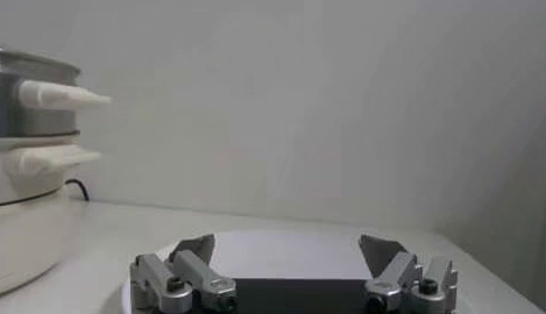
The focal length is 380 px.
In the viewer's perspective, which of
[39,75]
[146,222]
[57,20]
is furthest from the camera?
[57,20]

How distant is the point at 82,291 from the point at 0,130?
0.171 meters

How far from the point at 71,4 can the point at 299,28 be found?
41.7cm

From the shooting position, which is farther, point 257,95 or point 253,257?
point 257,95

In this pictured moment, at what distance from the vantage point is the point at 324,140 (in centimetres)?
70.3

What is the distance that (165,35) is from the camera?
683mm

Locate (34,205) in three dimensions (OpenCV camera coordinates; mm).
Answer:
(-231, 47, 365)

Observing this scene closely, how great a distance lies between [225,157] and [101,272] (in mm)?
331

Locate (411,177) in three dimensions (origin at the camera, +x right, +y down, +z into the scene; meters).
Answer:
(0.258, 0.038, 0.711)

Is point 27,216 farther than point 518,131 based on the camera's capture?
No

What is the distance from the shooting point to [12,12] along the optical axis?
2.258ft

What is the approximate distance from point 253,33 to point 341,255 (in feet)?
1.355

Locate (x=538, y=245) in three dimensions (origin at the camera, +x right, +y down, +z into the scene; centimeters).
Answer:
(50.6, 17.0, 72.6)

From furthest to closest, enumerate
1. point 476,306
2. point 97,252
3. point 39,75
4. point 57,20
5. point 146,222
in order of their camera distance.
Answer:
point 57,20, point 146,222, point 97,252, point 476,306, point 39,75

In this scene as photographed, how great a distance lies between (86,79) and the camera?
0.696 meters

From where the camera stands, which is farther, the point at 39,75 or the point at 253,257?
the point at 253,257

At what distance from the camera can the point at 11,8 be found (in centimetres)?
68.7

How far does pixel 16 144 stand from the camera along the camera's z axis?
33.3 cm

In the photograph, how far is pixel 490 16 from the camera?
670 mm

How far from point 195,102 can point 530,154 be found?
62.6 centimetres

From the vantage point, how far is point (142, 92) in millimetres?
696

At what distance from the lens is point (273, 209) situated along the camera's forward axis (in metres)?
0.720

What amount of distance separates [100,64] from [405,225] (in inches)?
25.25
